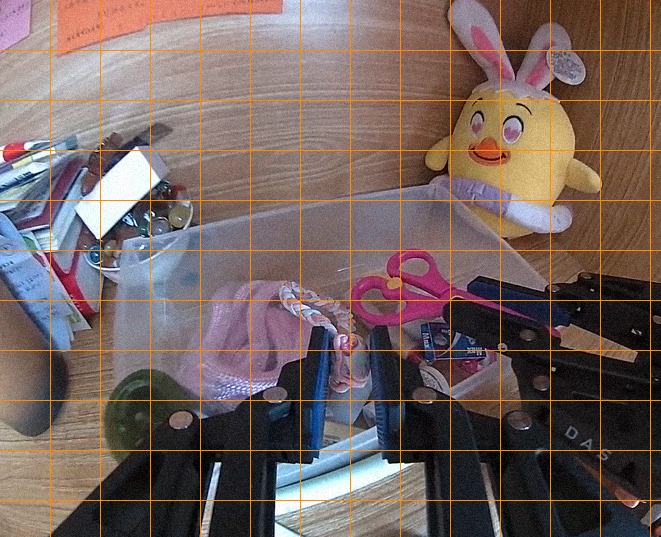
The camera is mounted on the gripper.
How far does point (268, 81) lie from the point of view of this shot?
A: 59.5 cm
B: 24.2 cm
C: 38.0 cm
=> B: 24.2 cm
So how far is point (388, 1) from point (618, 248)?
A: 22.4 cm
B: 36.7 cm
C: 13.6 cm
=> B: 36.7 cm
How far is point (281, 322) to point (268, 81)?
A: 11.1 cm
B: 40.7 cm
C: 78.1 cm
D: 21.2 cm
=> D: 21.2 cm
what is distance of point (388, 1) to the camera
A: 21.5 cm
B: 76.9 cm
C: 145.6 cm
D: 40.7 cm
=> A: 21.5 cm
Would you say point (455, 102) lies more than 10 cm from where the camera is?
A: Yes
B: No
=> A: Yes
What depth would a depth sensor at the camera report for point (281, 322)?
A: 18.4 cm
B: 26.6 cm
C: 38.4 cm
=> A: 18.4 cm
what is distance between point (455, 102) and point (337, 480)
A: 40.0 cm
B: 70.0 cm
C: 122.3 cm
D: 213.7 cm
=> A: 40.0 cm
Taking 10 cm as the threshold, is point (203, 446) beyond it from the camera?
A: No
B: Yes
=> A: No
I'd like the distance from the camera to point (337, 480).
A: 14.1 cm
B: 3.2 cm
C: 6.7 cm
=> A: 14.1 cm
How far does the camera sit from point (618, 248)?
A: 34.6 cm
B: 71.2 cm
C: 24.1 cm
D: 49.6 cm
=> C: 24.1 cm
